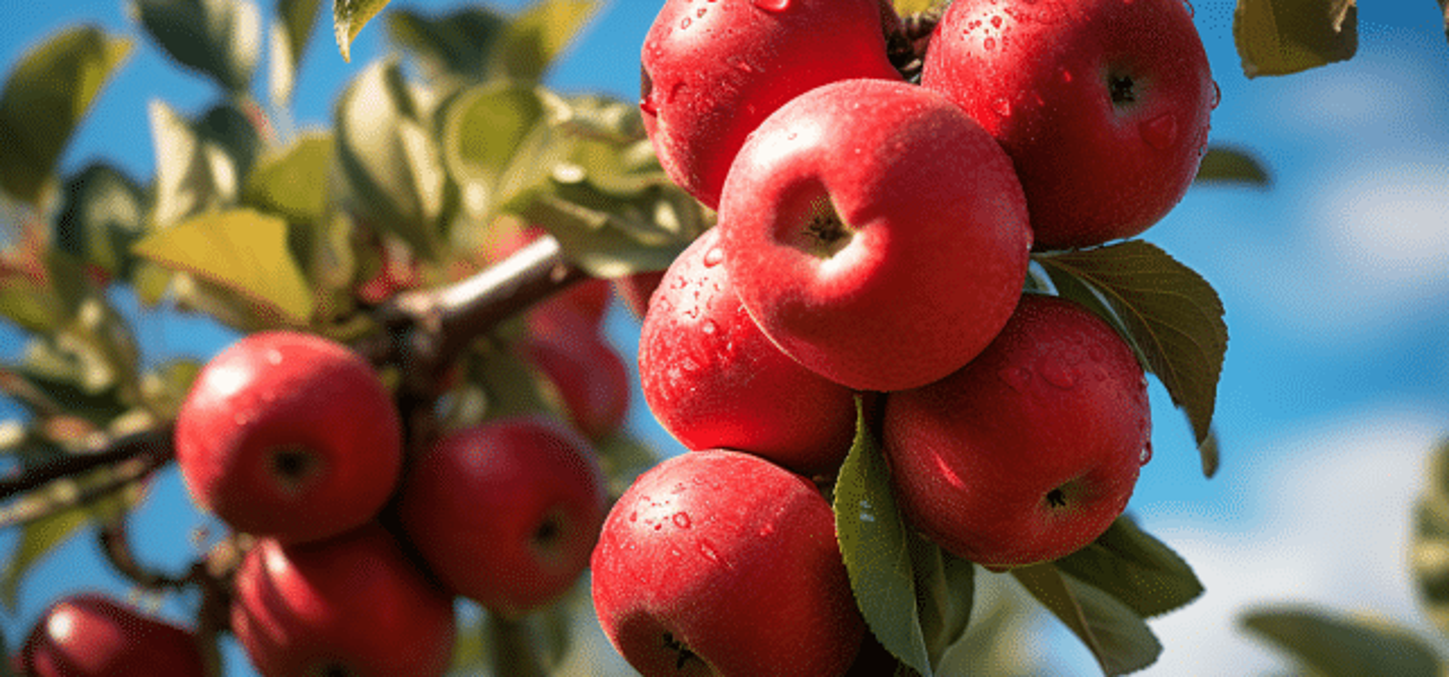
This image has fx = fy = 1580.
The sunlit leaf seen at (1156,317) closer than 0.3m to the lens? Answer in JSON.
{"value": false}
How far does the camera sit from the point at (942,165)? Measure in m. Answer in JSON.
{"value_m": 0.347}
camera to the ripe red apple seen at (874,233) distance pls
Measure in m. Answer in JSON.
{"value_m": 0.346}
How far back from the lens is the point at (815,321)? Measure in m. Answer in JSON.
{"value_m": 0.352}
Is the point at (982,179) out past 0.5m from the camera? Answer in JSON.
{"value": false}
